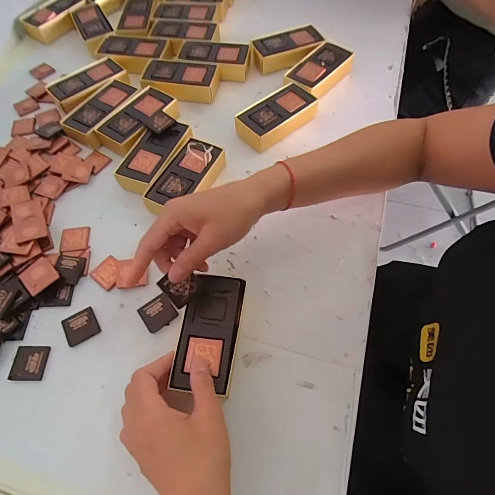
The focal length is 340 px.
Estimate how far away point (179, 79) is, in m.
0.520
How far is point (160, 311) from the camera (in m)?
0.368
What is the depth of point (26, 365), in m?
0.345
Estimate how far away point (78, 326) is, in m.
0.363
